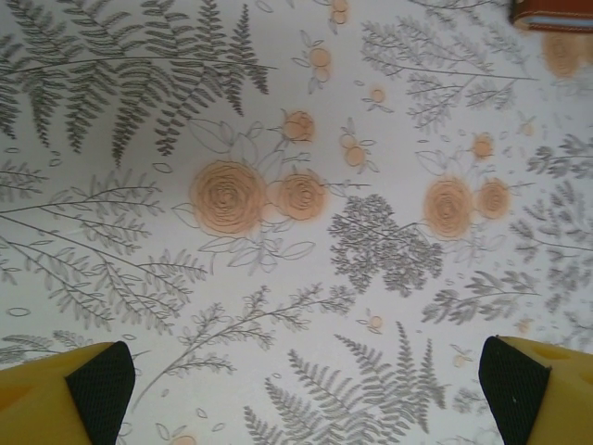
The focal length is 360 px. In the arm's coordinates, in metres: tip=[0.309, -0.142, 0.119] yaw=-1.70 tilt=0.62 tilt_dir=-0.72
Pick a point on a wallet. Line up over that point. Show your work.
Wallet: pixel (569, 16)
Spot straight below the gripper: (233, 298)
Error right in the picture ≈ 0.246 m
Error up in the picture ≈ 0.192 m
Picture right, in the arm's axes = (cos(yaw), sin(yaw)) = (cos(-1.70), sin(-1.70)) = (-0.129, -0.992)
Picture up, in the arm's axes = (-sin(yaw), cos(yaw)) = (0.992, -0.129)
Move = error right × picture right + error up × picture up = 0.246 × (-0.129, -0.992) + 0.192 × (0.992, -0.129) = (0.159, -0.269) m
Target = tip + move = (0.309, -0.142) + (0.159, -0.269) = (0.468, -0.411) m
Length of the move = √(0.159² + (-0.269)²) = 0.312 m
Lined up before the move (within 0.02 m)? 0.312 ≥ 0.02, so no
